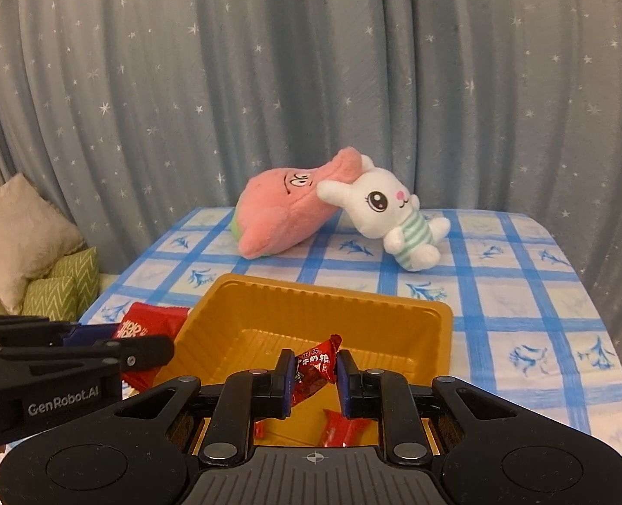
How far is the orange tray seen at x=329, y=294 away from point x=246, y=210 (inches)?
It comes to 8.7 in.
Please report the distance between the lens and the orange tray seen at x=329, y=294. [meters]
Maybe 0.333 m.
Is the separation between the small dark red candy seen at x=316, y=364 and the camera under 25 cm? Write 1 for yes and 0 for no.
1
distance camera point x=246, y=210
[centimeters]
Roughly 48.6 cm from the viewpoint.
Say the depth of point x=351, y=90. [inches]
It's roughly 21.1 in from the lens.
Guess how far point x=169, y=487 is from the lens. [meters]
Maybe 0.041 m.
